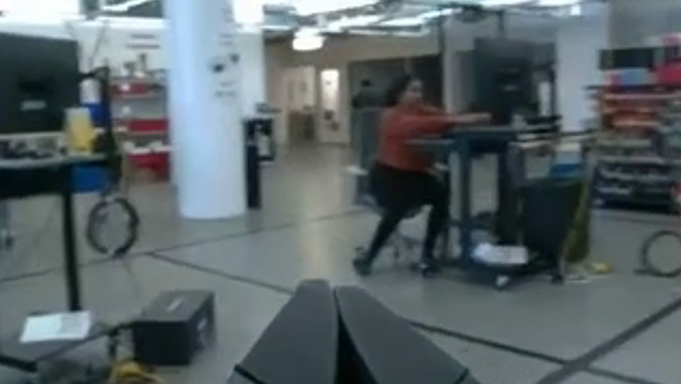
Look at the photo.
- the surface at [216, 182] camera range: 5.7 metres
- nearer of the surface at [679, 365] and the surface at [483, 113]: the surface at [679, 365]
- camera depth of the surface at [585, 188]: 4.5 metres
- depth of the surface at [496, 285]: 4.2 metres
- the surface at [679, 365] distance from the surface at [503, 173]: 1.8 metres
- camera-nearest of the surface at [503, 173] and the surface at [201, 316]: the surface at [201, 316]
- Distance (the surface at [496, 285], the surface at [201, 316]): 1.8 metres
